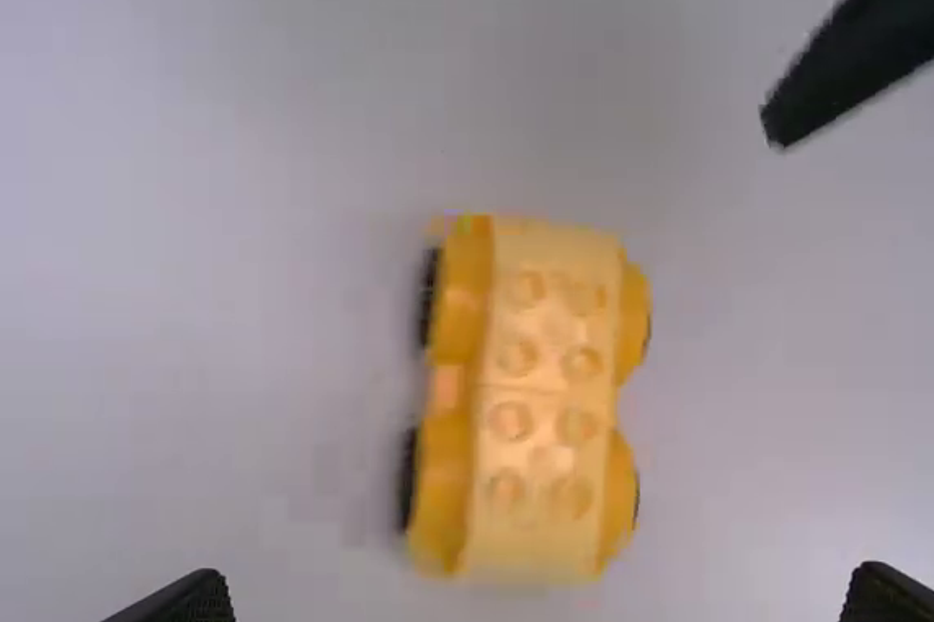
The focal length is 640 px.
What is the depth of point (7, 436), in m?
0.152
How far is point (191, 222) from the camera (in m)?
0.168
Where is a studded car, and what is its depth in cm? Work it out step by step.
Position in the image: (539, 399)
Edges: (507, 582), (549, 224)
Apparent size = sqrt((549 - 507)**2 + (582 - 224)**2) = 360 px
Real size ~ 8.7 cm
Distance = focal length * real size / apparent size = 640 * 8.7 / 360 = 15.5 cm
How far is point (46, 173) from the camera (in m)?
0.160
